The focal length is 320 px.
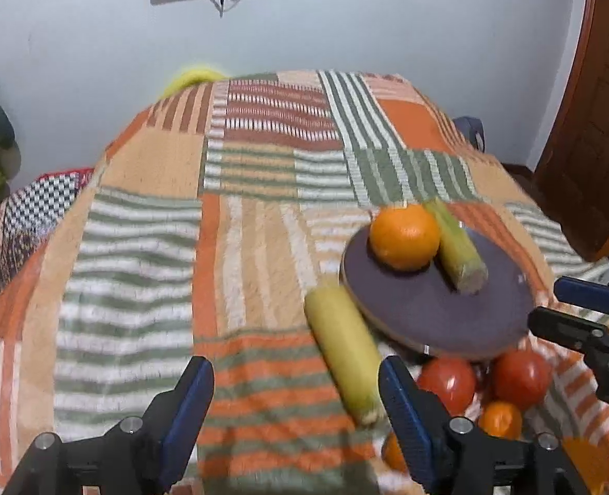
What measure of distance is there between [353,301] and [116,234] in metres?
0.23

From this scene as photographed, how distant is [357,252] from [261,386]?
0.508 ft

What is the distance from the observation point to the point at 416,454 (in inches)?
2.56

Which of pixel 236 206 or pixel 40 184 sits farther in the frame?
pixel 40 184

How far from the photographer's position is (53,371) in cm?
17.6

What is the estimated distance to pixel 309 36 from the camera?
108.0 centimetres

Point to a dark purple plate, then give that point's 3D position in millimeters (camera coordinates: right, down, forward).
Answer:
(442, 303), at (125, 48, 266)

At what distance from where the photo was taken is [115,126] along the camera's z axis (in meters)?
1.09

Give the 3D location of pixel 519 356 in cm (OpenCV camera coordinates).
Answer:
(16.1, 7.6, 18.8)

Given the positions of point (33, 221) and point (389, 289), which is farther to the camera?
point (33, 221)

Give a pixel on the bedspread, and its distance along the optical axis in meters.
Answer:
(140, 283), 0.257 meters

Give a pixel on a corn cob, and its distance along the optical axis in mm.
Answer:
[458,253], 270 mm

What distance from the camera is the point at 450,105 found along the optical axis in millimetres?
1442

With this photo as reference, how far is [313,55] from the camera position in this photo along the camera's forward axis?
3.752 feet

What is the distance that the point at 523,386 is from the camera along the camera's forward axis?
173 mm

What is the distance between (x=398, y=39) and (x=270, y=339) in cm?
142.3

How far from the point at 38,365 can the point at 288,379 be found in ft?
0.66

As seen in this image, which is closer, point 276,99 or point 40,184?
point 276,99

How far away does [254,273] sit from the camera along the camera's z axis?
284 millimetres

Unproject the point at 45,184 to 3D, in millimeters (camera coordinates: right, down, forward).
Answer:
(-609, -170, 563)
